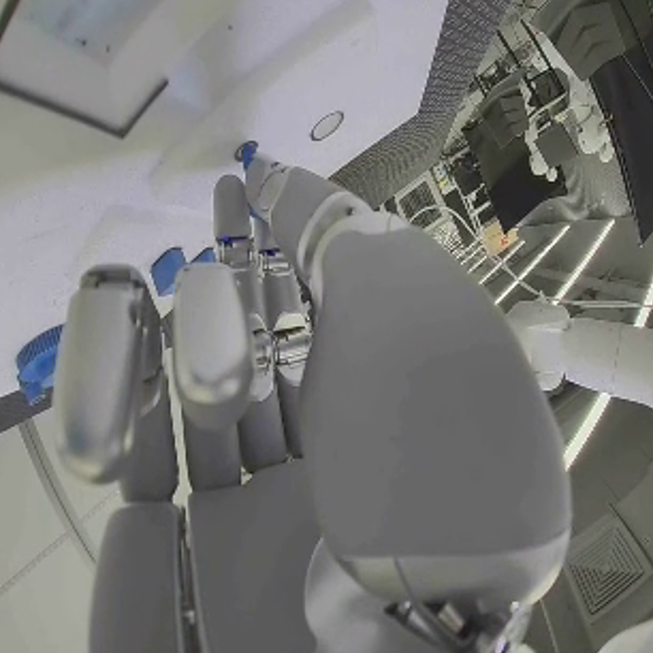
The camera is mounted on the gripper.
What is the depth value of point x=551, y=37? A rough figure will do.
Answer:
About 83cm.
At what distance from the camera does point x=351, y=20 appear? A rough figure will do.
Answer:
About 9cm.
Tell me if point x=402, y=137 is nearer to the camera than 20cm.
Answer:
No.
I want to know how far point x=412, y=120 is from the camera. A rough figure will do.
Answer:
About 25cm.
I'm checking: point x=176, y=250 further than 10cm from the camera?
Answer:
Yes.
